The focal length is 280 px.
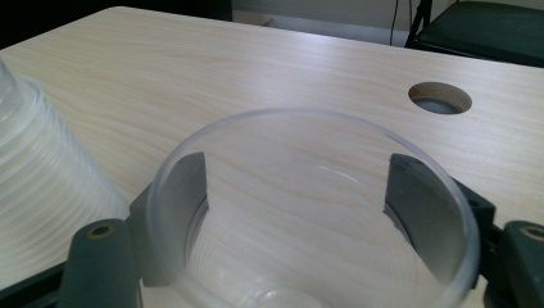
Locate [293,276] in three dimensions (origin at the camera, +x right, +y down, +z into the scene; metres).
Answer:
(0.011, 0.064, 0.144)

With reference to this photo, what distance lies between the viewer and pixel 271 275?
0.145 meters

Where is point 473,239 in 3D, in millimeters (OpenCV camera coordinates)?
(51, 22, 71)

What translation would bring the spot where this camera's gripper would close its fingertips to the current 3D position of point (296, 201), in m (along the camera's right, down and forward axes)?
(0.007, 0.023, 0.062)

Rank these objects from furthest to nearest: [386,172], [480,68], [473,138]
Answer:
1. [480,68]
2. [473,138]
3. [386,172]

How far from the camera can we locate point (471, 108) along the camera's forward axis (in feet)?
0.750

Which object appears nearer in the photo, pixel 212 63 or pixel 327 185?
pixel 327 185

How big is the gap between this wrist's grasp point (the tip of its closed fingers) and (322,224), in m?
0.066

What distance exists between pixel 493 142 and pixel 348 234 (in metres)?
0.136

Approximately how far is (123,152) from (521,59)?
99.1 cm

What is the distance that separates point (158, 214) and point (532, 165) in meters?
0.230

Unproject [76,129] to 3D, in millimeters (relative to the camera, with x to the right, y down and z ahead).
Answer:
(-175, -22, 248)

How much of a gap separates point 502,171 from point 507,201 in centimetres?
2.6

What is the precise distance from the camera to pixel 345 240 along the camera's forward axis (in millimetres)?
156

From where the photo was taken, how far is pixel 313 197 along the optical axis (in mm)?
174

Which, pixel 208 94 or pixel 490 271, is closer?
pixel 490 271

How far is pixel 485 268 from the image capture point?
68mm

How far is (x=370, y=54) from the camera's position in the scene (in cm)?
30.5

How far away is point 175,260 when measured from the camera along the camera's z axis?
7.0 centimetres

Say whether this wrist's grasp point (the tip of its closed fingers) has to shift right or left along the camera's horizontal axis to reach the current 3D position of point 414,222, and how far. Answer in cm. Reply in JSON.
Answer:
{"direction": "right", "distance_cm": 4.0}

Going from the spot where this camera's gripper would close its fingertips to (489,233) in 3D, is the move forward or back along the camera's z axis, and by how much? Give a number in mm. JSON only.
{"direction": "back", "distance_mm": 40}

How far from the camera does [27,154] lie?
10.1 cm

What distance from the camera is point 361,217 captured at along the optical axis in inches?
6.34

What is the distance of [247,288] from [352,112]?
162 millimetres

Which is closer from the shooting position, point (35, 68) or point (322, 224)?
point (322, 224)

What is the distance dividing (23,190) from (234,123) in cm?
9.6

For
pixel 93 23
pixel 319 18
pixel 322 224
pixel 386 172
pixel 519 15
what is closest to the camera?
pixel 386 172
